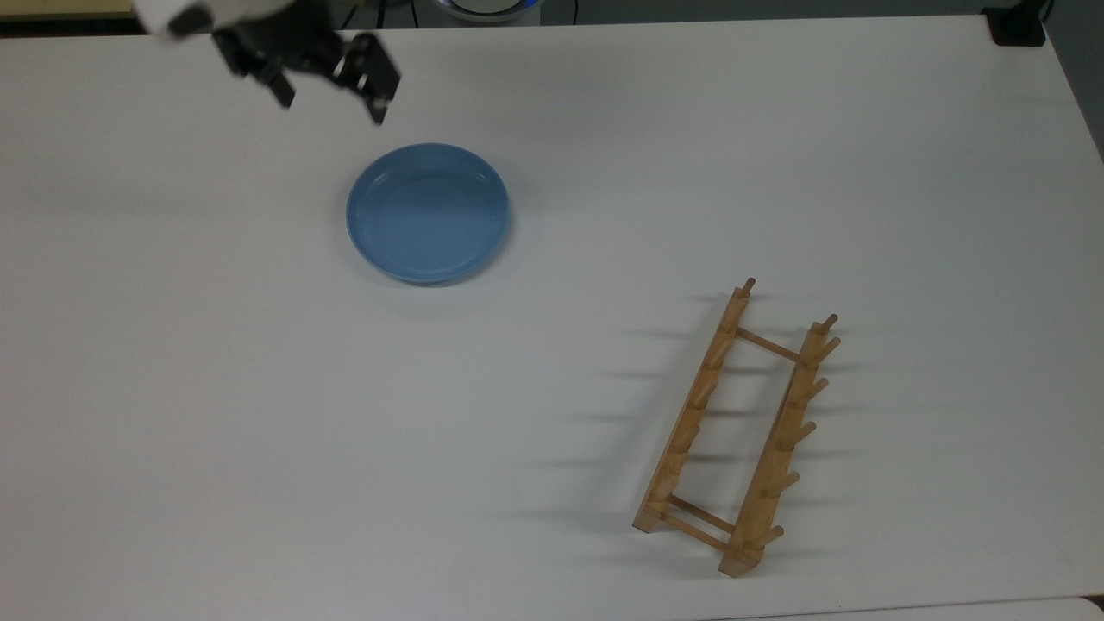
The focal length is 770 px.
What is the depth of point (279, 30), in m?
0.577
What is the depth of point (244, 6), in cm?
54.2
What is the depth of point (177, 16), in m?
0.527
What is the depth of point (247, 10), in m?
0.546
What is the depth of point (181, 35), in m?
0.541
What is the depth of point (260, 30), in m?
0.574
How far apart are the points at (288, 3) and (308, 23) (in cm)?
2.2
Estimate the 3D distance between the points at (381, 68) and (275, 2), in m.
0.114
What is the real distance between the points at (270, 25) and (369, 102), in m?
0.128
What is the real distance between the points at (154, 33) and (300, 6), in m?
0.103
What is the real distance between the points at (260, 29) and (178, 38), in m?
0.058
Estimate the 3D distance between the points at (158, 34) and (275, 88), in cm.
17.2
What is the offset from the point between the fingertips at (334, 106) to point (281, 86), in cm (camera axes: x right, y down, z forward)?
-4.5, -1.4, -1.5
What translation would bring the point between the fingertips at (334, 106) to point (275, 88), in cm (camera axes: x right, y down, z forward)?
-4.6, -1.0, -2.5
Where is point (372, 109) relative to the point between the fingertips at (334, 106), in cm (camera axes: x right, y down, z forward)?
4.3, 1.1, -3.2
